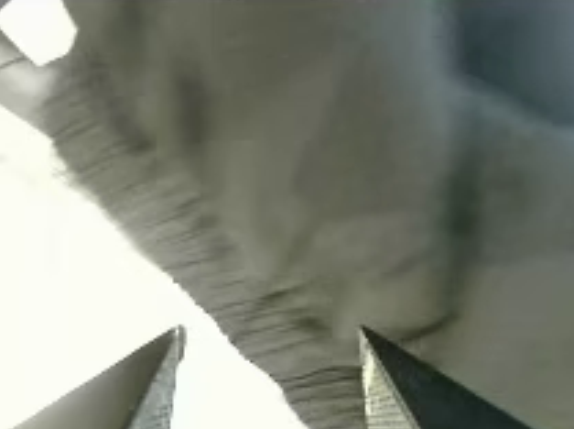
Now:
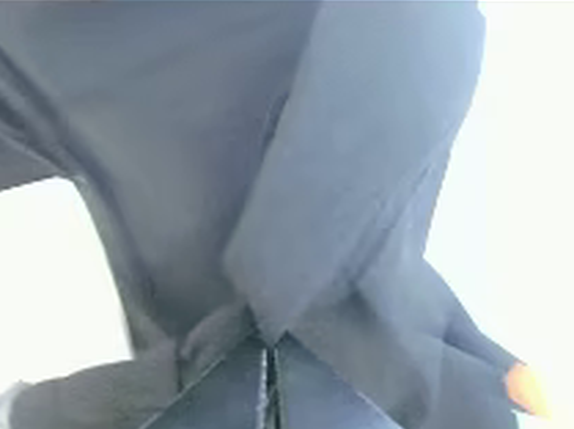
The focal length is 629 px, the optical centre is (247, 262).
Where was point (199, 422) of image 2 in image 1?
on the gripper
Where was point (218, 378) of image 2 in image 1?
on the gripper
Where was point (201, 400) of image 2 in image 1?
on the gripper
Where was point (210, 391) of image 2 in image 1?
on the gripper
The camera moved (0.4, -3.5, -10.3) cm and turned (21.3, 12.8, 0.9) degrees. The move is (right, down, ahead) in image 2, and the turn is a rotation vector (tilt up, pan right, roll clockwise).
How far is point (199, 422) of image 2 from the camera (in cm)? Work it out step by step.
In image 1: it moves with the camera, so can't triangulate
Depth ≈ 11.1 cm
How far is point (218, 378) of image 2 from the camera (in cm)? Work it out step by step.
In image 1: it moves with the camera, so can't triangulate
Depth ≈ 13.2 cm
